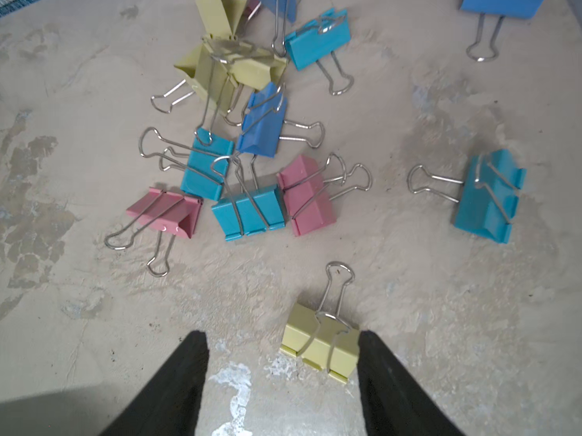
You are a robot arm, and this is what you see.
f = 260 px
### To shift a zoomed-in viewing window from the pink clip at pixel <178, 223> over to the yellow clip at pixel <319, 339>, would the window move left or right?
right

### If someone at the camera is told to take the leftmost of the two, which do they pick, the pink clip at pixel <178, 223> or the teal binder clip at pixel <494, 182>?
the pink clip

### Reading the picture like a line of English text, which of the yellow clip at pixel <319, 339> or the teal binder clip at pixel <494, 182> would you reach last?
the teal binder clip

